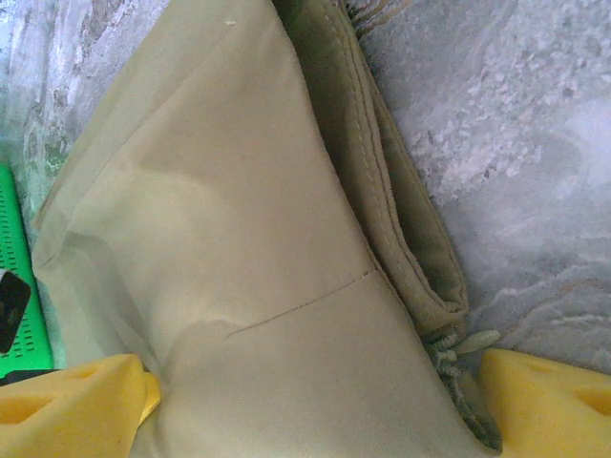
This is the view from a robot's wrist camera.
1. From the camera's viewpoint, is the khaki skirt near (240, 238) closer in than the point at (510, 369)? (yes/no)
No.
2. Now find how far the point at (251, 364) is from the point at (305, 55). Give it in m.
~0.123 m.
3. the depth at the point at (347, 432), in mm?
~112 mm.
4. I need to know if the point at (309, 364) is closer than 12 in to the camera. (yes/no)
Yes.
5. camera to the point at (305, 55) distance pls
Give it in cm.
~11.9 cm.
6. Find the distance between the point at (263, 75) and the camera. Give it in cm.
~12.0 cm.
